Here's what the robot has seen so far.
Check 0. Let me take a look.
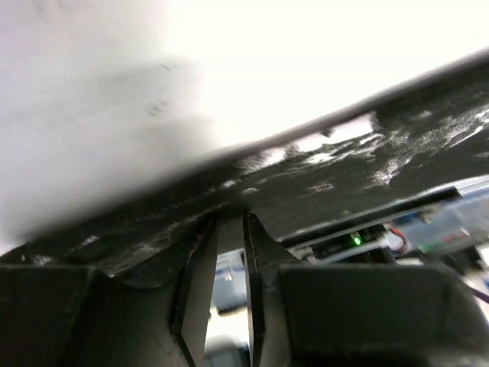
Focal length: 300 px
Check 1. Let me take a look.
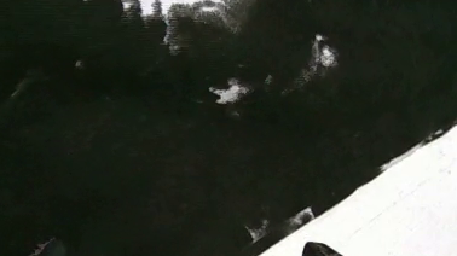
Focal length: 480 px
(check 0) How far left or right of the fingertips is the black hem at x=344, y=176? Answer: My estimate is 5.2 cm right.
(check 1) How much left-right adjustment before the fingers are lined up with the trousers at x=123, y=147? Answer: Roughly 2.7 cm left.
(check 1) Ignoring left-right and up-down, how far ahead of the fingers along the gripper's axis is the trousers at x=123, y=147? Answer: Something like 6.2 cm.
